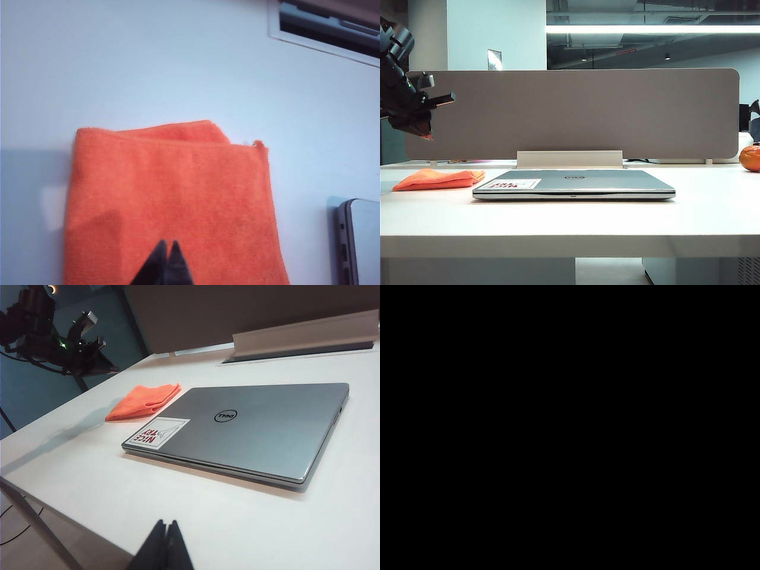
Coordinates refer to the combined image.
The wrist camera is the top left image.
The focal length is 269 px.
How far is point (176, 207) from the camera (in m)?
0.20
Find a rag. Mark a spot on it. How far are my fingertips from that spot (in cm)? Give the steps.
Where the fingertips would meet: pixel (168, 251), depth ≈ 9.5 cm
Rag: pixel (169, 204), depth ≈ 20.0 cm
Ahead = object depth - fingertip depth = 20.0 - 9.5 = 10.5 cm
Right of the fingertips ≈ -1.0 cm
Down from the fingertips ≈ 0.8 cm
Straight-line distance = √(ahead² + right² + down²) = √(10.5² + (-1.0)² + 0.8²) = 10.6 cm
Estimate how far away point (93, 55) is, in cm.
25.0
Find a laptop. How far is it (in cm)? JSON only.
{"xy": [359, 241], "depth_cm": 21.4}
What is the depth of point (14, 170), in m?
0.20
